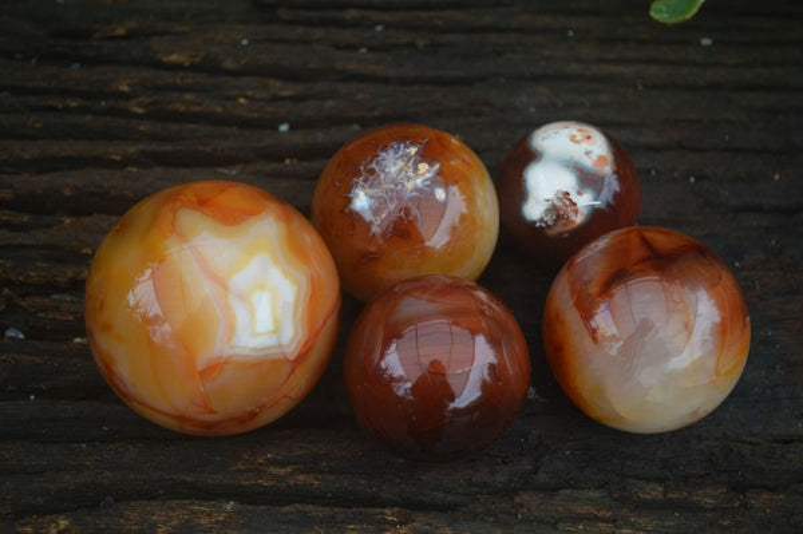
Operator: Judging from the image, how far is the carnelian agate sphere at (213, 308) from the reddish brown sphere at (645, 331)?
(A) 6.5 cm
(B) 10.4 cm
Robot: B
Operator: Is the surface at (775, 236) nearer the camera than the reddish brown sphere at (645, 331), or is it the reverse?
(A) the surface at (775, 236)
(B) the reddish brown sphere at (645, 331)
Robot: B
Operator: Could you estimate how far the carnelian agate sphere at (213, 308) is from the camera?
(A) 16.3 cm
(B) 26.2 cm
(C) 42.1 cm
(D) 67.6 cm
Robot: B
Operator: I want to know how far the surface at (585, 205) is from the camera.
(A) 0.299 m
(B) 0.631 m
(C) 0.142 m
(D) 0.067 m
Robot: A
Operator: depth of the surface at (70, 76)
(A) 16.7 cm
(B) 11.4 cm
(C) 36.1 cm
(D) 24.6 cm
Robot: C
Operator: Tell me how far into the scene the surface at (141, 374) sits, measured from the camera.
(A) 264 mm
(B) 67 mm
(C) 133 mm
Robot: A
